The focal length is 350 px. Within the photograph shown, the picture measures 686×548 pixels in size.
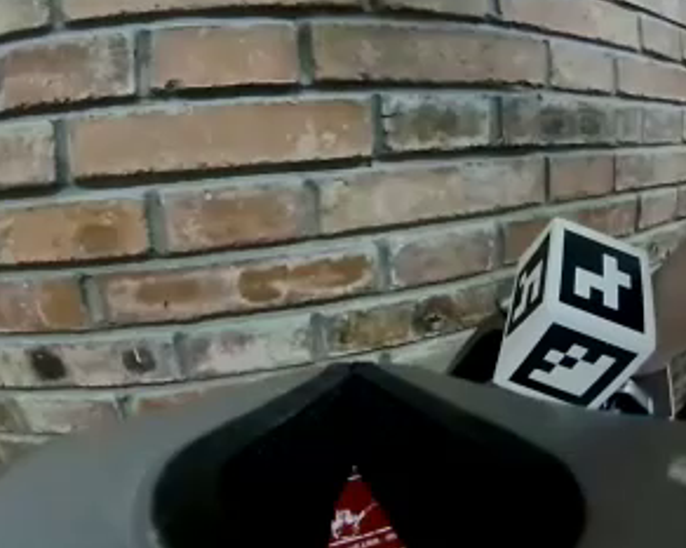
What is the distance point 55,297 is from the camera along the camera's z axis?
0.808ft

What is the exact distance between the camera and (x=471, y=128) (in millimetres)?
281

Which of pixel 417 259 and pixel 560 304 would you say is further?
pixel 417 259

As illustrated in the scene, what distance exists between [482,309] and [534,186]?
0.135 m

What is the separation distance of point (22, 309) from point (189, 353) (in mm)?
149

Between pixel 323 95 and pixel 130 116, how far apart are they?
144 mm

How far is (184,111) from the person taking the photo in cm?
22.1

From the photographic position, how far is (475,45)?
254 millimetres

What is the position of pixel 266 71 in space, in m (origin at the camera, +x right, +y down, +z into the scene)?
(-0.056, -0.145, 0.225)

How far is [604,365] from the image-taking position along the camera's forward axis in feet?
0.529

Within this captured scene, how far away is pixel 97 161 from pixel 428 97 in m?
0.265

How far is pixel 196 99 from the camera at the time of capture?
0.220 m

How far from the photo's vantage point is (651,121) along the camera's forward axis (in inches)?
13.53

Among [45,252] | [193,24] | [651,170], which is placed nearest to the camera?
[193,24]

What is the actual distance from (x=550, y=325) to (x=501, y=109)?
217 millimetres

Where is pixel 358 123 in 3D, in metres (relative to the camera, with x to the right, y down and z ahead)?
(0.012, -0.116, 0.256)

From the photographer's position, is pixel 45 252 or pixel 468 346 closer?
pixel 45 252

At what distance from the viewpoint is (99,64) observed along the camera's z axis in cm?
19.2

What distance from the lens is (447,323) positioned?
0.352 metres

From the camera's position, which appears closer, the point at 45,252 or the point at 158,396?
the point at 45,252

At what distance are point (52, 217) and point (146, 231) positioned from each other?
3.02 inches

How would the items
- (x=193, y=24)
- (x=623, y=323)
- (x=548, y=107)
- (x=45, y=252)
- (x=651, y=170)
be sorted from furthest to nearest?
(x=651, y=170)
(x=548, y=107)
(x=45, y=252)
(x=193, y=24)
(x=623, y=323)

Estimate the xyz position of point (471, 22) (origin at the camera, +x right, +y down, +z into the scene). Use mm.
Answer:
(114, -212, 245)
